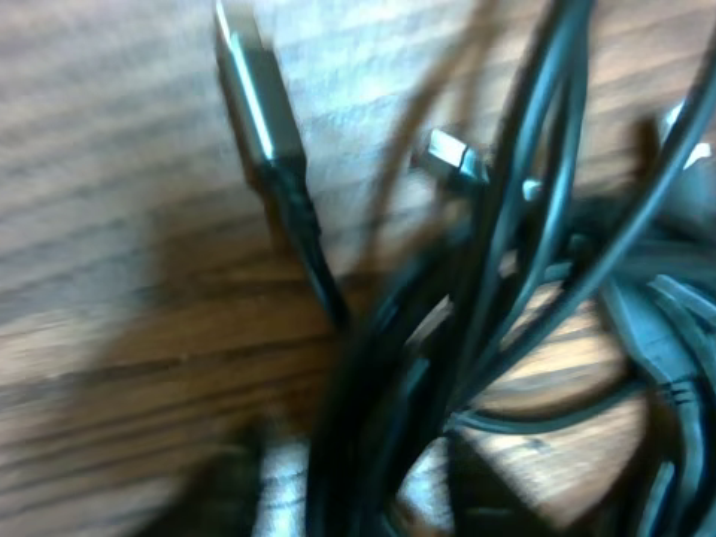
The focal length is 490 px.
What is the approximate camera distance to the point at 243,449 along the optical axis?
2.99 inches

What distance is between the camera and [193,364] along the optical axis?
0.098 m

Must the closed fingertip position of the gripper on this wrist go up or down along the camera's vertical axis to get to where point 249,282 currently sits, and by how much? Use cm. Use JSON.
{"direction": "up", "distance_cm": 3.1}

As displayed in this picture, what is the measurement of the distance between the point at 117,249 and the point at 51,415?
0.115 feet

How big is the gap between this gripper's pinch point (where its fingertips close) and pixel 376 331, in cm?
2.2

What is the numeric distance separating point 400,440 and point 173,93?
0.080m

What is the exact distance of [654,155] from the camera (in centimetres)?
11.0

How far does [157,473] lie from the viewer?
99mm

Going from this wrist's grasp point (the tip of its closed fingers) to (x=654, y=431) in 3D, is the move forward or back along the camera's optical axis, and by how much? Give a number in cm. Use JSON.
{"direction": "forward", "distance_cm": 2.4}

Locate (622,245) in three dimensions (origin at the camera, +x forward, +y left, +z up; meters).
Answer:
(0.098, -0.054, 0.005)

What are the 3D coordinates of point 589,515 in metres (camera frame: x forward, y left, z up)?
(0.119, -0.058, -0.061)

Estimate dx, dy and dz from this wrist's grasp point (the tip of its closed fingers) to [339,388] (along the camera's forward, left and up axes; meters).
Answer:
(0.005, 0.003, 0.009)

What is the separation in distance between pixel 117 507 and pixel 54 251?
0.053m

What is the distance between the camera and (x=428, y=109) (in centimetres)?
10.0

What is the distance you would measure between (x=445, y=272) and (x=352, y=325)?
22mm

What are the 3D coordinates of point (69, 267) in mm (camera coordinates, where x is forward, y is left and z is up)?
(92, 55, 0)

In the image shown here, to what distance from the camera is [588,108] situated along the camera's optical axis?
0.348ft

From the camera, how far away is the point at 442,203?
10.3cm

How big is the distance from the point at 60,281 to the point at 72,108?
32 mm

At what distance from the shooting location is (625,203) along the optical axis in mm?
106

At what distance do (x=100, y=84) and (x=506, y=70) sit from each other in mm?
80

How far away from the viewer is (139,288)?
94mm
